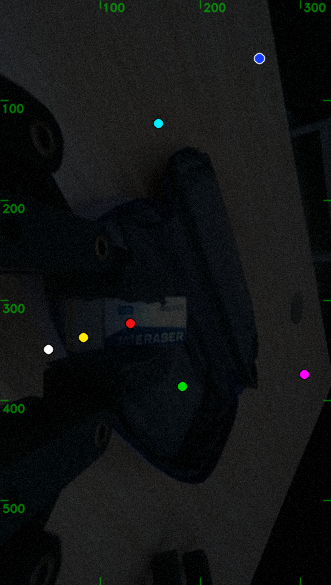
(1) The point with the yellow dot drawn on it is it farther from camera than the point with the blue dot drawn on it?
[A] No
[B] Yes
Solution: [A] No
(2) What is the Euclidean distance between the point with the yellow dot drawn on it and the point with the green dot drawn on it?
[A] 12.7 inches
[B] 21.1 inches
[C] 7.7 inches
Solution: [C] 7.7 inches
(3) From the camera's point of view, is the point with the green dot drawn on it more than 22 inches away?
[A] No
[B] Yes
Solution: [A] No
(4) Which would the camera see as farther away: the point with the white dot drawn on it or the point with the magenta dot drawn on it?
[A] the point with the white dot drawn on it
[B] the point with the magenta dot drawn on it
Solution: [B] the point with the magenta dot drawn on it
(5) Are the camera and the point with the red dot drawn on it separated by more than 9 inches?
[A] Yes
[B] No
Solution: [B] No
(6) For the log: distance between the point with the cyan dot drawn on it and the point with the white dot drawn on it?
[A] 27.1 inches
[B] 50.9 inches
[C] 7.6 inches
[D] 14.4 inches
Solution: [C] 7.6 inches
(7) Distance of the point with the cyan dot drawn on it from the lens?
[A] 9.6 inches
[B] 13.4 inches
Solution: [A] 9.6 inches
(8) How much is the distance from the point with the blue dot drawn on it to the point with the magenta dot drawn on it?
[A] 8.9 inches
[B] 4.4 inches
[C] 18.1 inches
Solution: [C] 18.1 inches
